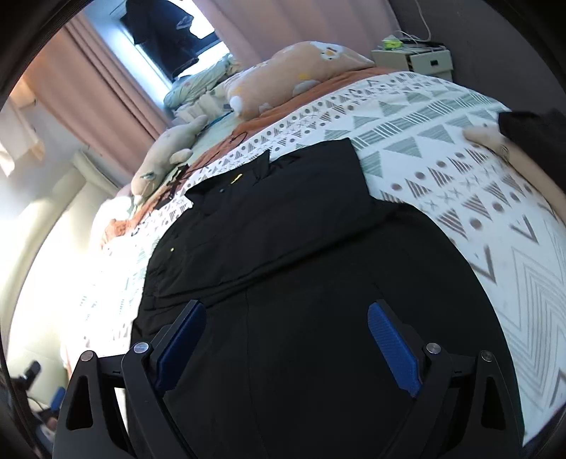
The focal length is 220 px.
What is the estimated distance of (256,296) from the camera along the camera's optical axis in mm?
279

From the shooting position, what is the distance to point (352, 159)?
35.3 cm

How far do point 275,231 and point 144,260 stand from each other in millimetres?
486

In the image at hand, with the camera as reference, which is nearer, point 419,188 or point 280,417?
point 280,417

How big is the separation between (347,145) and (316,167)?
84 millimetres

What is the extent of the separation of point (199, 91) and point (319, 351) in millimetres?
1732

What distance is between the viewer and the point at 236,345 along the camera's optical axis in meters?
0.242

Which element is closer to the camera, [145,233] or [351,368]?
[351,368]

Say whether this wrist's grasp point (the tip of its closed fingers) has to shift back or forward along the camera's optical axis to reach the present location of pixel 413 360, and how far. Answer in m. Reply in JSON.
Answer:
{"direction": "back", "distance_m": 0.069}

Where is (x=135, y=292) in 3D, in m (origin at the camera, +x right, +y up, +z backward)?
(-0.422, -0.139, -0.496)

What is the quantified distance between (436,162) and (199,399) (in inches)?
19.02

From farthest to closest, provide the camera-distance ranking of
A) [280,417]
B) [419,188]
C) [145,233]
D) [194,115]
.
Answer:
[194,115]
[145,233]
[419,188]
[280,417]

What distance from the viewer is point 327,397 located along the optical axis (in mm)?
164

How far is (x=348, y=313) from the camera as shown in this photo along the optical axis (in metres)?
0.207

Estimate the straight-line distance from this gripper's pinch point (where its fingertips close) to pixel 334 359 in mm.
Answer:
105

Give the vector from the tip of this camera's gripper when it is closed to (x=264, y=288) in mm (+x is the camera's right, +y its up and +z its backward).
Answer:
(-28, -23, -151)

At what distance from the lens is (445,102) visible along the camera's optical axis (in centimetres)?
32.7

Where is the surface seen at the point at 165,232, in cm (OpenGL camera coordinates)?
(-33.4, 2.9, -54.0)

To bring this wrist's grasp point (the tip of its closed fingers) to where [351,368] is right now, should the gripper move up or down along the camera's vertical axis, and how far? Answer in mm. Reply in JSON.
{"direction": "down", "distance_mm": 80}

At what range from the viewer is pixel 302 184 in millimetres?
368

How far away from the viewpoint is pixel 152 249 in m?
0.574

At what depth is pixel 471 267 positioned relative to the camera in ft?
0.554

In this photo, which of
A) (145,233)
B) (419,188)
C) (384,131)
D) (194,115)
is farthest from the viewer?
(194,115)

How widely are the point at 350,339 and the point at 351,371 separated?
0.033m

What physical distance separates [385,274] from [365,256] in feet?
0.111

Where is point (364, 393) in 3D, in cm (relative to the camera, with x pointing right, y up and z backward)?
(7.1, -13.6, -15.1)

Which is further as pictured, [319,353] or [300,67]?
[300,67]
